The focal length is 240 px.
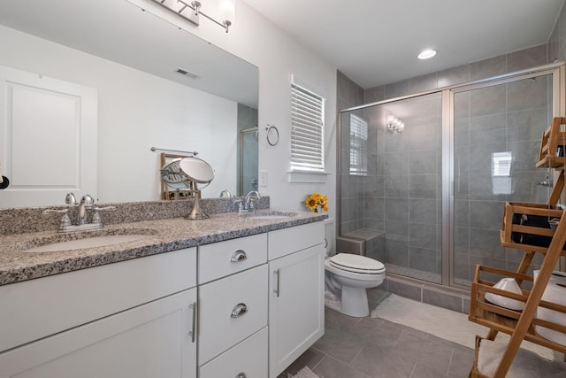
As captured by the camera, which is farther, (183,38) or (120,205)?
(183,38)

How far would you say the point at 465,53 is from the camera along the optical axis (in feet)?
7.79

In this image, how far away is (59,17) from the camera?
3.30 ft

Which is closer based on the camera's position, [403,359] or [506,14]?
[403,359]

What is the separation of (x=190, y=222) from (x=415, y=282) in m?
2.20

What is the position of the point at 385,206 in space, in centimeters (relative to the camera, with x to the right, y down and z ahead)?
(127, 22, 299)

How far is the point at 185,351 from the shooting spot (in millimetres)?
826

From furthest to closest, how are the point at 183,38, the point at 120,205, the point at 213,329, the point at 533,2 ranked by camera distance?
the point at 533,2
the point at 183,38
the point at 120,205
the point at 213,329

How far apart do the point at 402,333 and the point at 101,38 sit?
2.53 meters

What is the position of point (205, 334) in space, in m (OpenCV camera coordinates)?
(-0.29, 0.54, 0.89)

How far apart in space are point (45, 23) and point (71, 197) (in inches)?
27.8

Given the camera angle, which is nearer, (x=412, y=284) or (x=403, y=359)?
(x=403, y=359)

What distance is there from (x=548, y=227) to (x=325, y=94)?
2015 mm

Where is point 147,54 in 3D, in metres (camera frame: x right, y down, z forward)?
(-0.72, -0.71, 1.27)

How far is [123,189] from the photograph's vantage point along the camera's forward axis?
116 cm

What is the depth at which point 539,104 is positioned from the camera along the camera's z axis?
2.11 metres

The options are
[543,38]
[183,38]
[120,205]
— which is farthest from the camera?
[543,38]

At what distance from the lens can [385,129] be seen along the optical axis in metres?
2.98

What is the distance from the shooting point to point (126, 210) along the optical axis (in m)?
1.16

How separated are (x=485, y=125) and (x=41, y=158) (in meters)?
3.39

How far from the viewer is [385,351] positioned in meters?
1.56

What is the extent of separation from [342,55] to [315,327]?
245 cm

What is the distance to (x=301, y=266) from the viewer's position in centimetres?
136
